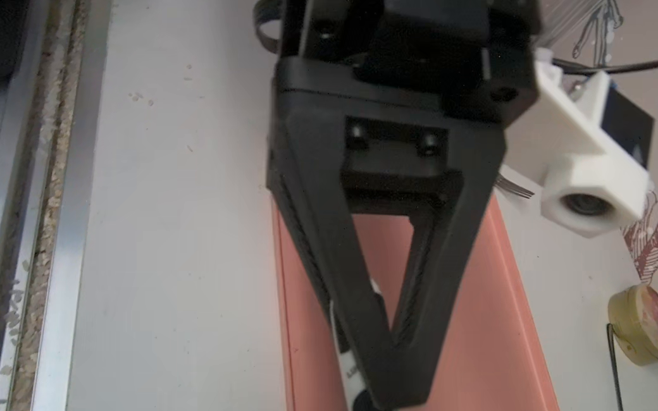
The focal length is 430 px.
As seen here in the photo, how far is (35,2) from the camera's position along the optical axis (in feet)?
1.17

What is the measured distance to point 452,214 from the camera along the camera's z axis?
0.12 metres

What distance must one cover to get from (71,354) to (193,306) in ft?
0.21

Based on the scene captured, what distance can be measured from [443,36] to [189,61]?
0.33 meters

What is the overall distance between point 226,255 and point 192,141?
0.292ft

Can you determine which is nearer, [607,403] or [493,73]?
[493,73]

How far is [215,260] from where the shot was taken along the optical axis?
317 millimetres

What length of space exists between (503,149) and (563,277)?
1.511ft

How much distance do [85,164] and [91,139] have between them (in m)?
0.02

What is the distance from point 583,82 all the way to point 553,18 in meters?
0.78

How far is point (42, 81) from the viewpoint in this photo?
33.8 cm

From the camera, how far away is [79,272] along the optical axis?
28.5 cm

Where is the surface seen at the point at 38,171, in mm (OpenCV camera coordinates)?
(-172, -17, 309)

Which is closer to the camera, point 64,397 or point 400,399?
point 400,399

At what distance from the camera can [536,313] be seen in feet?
1.45

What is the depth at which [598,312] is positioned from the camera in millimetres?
497

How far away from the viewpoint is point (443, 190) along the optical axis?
128mm

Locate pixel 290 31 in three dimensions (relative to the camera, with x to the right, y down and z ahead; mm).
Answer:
(-9, -43, 123)

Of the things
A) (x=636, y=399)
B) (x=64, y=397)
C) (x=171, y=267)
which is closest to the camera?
(x=64, y=397)

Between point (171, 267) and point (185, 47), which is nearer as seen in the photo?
point (171, 267)

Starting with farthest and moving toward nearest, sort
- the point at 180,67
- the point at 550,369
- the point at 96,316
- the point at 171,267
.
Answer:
1. the point at 550,369
2. the point at 180,67
3. the point at 171,267
4. the point at 96,316

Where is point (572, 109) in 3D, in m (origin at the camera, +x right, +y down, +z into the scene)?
(0.084, -0.031, 0.135)

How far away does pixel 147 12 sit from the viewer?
0.40m
